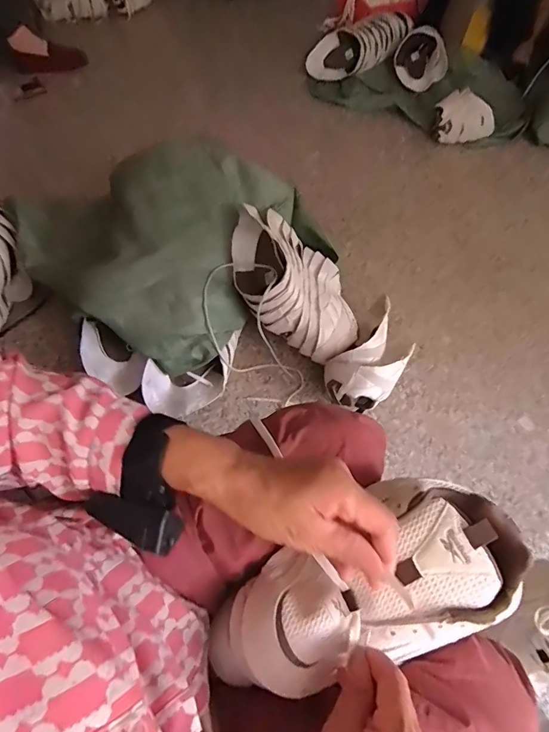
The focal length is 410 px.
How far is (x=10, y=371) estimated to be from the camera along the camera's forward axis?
29.7 centimetres

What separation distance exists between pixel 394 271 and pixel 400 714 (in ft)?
3.154

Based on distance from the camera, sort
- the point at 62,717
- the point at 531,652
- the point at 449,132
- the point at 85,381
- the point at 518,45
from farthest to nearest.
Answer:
the point at 518,45 > the point at 449,132 > the point at 531,652 > the point at 85,381 > the point at 62,717

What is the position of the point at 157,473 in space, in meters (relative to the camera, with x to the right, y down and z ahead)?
(-0.082, 0.076, 0.289)

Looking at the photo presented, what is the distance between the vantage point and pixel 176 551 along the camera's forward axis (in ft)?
1.171

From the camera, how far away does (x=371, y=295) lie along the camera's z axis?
3.331ft

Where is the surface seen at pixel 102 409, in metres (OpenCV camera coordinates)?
(-0.124, 0.032, 0.297)

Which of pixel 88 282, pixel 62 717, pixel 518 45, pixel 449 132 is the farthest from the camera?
pixel 518 45

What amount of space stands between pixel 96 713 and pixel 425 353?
0.900 meters

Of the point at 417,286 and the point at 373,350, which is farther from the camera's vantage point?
the point at 417,286

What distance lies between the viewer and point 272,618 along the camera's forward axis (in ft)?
1.070

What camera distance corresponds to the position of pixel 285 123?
52.79 inches

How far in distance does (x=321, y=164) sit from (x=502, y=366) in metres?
0.788

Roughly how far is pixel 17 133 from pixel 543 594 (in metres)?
1.539

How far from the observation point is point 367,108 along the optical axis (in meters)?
1.406

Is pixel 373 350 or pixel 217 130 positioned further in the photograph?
pixel 217 130

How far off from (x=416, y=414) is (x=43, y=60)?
4.852 ft

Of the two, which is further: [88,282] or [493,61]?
[493,61]

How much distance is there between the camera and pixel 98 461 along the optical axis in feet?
0.954

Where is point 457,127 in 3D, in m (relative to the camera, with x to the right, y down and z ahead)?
(0.572, -0.744, 1.280)

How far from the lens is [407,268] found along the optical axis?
108.1 centimetres

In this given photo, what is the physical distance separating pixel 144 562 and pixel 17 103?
1.325 m

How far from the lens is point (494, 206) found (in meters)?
1.229
